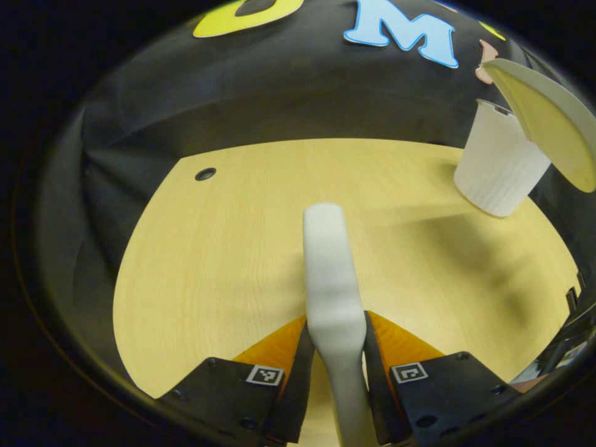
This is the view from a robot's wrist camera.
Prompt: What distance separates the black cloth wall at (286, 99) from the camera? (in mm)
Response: Approximately 413 millimeters.

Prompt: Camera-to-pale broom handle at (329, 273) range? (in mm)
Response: Approximately 128 millimeters.

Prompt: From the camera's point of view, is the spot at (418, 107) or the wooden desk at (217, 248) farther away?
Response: The spot at (418, 107).

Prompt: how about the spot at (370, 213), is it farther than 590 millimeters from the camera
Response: Nope.

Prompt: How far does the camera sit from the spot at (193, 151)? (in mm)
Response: Approximately 526 millimeters.

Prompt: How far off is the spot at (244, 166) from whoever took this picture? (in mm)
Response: Approximately 459 millimeters.

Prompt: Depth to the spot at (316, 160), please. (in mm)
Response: Approximately 450 millimeters.

